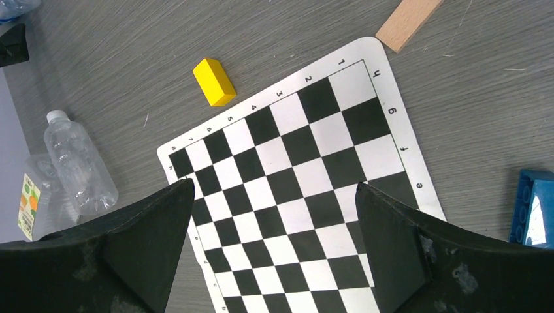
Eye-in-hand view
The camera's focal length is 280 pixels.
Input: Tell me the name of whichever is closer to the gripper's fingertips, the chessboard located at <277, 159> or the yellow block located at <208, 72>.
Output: The chessboard
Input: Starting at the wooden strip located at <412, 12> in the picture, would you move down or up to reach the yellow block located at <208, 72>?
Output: Down
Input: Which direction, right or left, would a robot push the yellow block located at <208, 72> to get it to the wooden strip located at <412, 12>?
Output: Right
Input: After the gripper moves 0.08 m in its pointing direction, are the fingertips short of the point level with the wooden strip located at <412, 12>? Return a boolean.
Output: True
